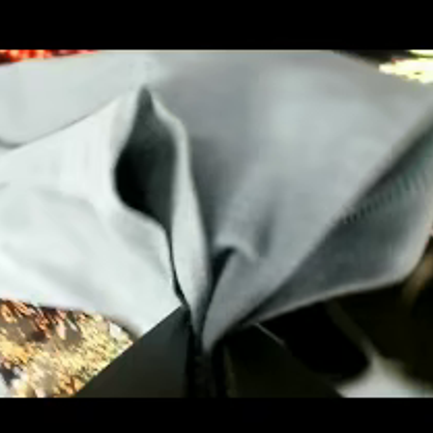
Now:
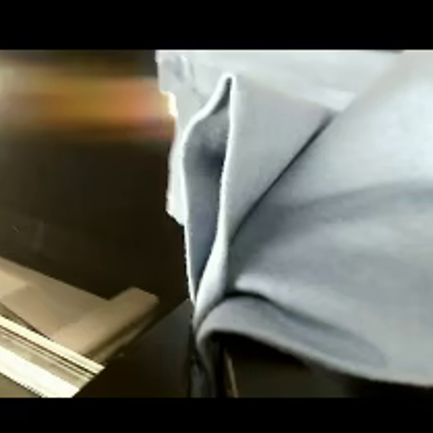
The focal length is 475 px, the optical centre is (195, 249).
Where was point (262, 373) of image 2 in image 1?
on the gripper
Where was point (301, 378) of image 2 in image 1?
on the gripper
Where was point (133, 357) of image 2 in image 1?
on the gripper
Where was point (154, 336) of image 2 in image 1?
on the gripper
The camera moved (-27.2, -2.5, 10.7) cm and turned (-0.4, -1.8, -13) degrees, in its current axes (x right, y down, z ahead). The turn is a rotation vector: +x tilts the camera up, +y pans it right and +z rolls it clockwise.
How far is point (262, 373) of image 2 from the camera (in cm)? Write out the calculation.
In image 1: it moves with the camera, so can't triangulate
Depth by eye ≈ 10.7 cm
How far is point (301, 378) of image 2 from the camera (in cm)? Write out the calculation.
In image 1: it moves with the camera, so can't triangulate
Depth by eye ≈ 10.5 cm
